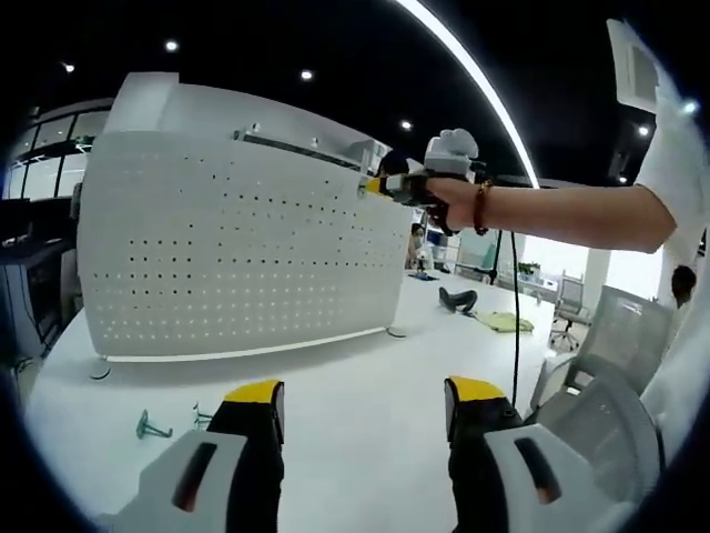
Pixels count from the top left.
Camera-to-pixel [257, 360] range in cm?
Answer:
38.1 cm
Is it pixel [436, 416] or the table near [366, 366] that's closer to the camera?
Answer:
pixel [436, 416]
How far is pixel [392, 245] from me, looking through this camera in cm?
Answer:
57.0 cm
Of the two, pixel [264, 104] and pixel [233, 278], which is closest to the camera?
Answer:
pixel [233, 278]
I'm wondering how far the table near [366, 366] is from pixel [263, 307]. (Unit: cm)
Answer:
22.5 cm
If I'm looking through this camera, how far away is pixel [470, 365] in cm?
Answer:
46.6 cm
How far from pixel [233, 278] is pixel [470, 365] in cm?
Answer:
51.9 cm
